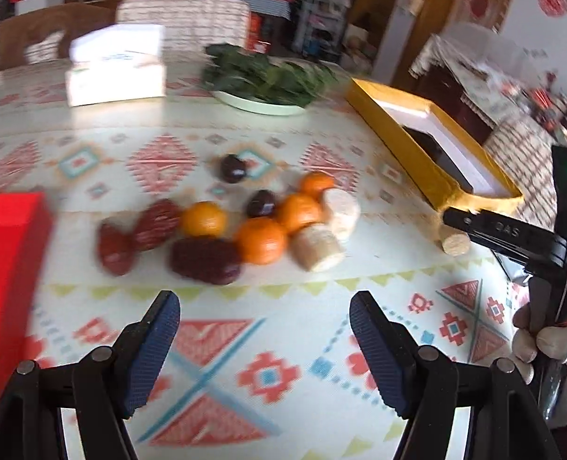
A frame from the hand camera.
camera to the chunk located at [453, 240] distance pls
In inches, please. It's about 10.3 inches away.
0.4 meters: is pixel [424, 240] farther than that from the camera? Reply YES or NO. NO
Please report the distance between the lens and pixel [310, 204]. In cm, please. It's about 22.6 centimeters away.
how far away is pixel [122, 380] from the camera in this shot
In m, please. Maybe 0.061 meters.
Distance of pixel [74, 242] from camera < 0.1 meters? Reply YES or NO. NO
